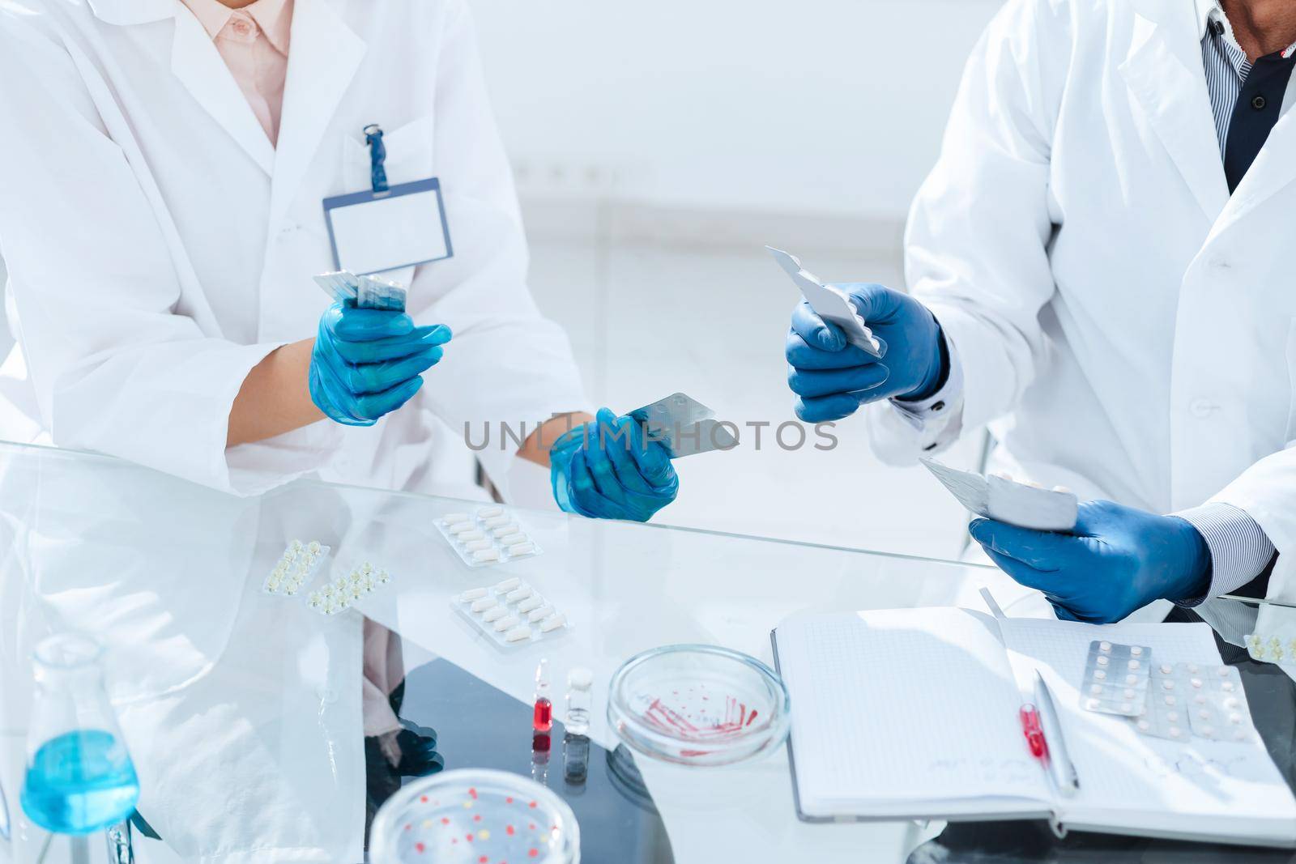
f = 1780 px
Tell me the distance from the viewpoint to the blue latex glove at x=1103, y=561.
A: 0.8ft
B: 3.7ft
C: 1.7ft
B
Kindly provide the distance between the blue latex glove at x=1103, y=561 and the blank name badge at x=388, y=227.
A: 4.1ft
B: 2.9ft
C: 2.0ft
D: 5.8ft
C
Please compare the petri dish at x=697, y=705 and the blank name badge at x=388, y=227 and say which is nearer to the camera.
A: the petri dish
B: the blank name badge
A
